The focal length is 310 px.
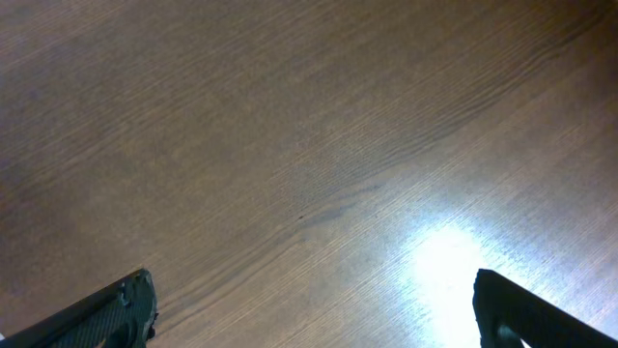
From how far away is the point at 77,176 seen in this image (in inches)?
10.97

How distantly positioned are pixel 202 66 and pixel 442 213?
287 mm

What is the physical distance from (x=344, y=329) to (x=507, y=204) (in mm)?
225

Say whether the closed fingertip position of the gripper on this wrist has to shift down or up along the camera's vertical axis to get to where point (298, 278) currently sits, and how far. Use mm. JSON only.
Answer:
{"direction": "down", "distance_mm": 69}

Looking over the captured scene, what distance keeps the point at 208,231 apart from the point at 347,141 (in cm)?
16.2

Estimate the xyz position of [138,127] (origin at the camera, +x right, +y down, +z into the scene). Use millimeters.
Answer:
(-155, -42, 288)

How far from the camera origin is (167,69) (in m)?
0.293

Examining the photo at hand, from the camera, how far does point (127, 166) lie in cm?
28.6

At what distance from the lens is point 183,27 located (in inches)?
11.69

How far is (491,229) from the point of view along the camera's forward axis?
13.51 inches

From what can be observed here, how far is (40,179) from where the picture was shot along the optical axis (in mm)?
274

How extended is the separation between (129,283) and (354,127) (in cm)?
26.9

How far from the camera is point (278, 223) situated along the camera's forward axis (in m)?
0.306

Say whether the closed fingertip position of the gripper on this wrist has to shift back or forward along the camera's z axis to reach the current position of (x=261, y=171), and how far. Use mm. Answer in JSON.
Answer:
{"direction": "forward", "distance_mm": 210}

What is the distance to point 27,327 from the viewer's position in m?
0.276

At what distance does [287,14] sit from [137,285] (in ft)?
0.975

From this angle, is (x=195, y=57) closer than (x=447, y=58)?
Yes

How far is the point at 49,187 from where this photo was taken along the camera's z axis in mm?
275

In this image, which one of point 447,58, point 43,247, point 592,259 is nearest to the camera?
point 43,247

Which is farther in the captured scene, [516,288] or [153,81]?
[153,81]

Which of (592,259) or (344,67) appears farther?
(592,259)

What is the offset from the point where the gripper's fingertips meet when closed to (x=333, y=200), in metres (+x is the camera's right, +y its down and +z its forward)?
(0.028, -0.007, 0.221)

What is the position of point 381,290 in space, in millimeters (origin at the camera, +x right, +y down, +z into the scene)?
(78, 121, 321)

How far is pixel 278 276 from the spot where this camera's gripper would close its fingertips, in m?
0.222

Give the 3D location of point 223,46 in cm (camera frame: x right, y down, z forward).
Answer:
(-8.0, -12.2, 30.2)

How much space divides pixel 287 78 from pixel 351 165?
10.8cm

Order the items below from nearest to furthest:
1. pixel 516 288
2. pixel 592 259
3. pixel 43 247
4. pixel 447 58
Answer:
pixel 516 288 → pixel 43 247 → pixel 447 58 → pixel 592 259
